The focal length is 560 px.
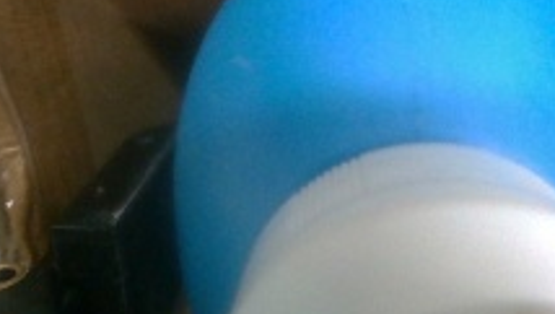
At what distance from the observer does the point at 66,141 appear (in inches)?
3.07

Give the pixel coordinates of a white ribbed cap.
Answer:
(408, 157)

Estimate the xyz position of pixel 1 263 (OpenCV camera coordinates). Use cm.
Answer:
(-3.3, 1.3, 7.0)

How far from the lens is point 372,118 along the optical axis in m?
0.07

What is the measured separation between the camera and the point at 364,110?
0.07 meters

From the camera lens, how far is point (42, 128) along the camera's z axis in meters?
0.07

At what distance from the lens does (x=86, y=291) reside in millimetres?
72

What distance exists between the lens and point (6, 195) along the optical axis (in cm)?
6.6

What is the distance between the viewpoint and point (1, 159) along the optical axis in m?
0.07

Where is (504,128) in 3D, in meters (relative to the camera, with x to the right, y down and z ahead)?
(0.029, -0.004, 0.071)

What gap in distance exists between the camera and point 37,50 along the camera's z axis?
7.2cm
